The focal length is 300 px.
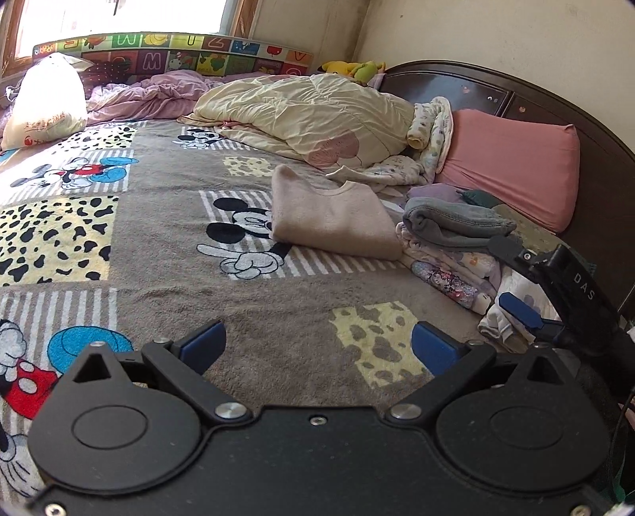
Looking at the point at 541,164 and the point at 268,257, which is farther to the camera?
the point at 541,164

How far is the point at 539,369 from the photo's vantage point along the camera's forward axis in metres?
0.072

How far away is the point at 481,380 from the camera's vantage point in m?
0.075

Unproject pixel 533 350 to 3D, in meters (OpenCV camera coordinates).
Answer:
(0.072, 0.032, 0.077)

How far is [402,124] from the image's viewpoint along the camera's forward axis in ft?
3.249

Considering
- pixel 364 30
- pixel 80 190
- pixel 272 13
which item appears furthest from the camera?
pixel 364 30

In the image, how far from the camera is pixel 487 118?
85.9 cm

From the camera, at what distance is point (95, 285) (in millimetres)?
312

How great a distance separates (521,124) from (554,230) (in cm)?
38.5

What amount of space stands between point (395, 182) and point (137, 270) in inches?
29.47

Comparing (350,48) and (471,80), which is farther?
(350,48)

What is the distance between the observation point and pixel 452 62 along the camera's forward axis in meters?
1.053

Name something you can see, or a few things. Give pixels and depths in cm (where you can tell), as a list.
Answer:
- dark headboard [457,79]: 102.7 cm
- alphabet mat [165,49]: 113.4 cm
- pink pillow [512,171]: 77.7 cm
- folded beige sweater [335,214]: 55.8 cm
- white bag [48,103]
- grey garment [453,222]: 49.1 cm

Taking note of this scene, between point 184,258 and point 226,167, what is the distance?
384 millimetres

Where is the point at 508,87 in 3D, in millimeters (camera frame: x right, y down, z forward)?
(750, -664, 842)

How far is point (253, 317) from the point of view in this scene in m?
0.360

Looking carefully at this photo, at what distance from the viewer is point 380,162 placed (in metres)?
0.940

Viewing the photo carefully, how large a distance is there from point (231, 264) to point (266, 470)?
409 mm
